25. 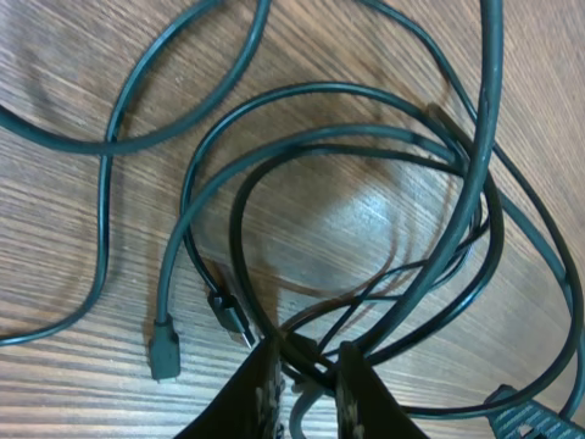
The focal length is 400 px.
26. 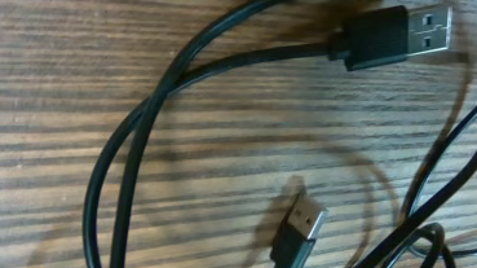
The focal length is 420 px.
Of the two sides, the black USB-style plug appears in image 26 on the right.
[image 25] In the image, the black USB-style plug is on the left.
